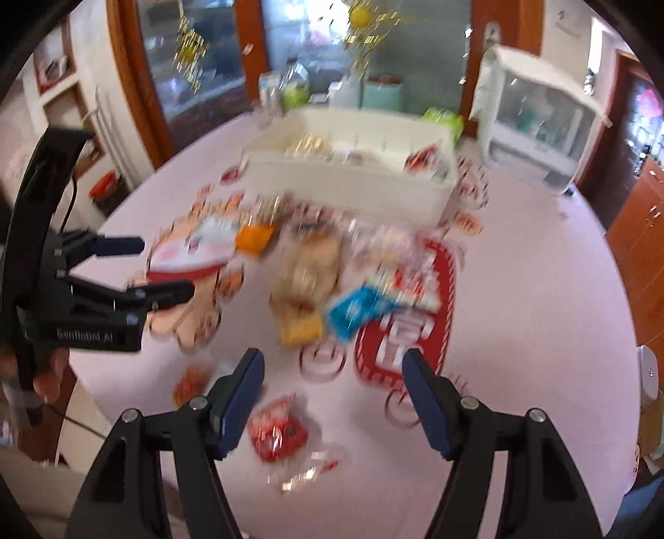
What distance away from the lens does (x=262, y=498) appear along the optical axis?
0.16m

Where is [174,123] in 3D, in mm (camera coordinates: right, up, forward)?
(-893, 912, 1005)

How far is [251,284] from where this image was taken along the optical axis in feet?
0.96

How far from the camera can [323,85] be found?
59.5 cm

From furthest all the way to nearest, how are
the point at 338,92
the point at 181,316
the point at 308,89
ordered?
the point at 308,89 → the point at 338,92 → the point at 181,316

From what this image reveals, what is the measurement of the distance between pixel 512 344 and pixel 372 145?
1.478 ft

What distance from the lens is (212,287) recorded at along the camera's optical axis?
0.29 meters

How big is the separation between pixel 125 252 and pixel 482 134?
68.9 centimetres

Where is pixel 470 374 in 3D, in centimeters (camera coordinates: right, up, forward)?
(14.0, -9.1, 22.0)

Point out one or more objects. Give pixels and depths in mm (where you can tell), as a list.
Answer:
- red packet [275,433]: 172 mm
- white appliance [535,120]
- green tissue pack [444,118]: 454 mm

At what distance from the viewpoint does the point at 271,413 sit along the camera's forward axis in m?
0.19

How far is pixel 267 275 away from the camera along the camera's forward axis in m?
0.30

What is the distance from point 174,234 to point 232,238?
5.72 inches

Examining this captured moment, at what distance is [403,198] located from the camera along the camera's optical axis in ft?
0.97

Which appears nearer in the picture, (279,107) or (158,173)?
(158,173)

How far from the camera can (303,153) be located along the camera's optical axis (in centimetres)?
42.2

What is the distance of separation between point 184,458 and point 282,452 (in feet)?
0.48

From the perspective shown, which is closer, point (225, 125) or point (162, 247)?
point (162, 247)
